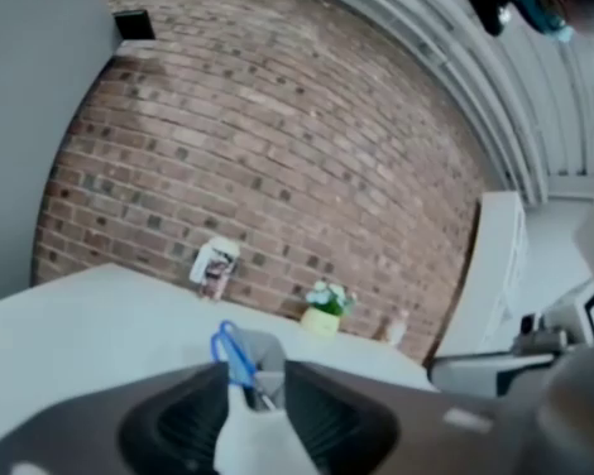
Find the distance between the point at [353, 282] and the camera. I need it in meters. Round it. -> The depth is 0.75m.
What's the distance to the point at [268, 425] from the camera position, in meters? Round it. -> Around 0.15m.
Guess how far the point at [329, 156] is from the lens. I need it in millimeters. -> Around 692mm.
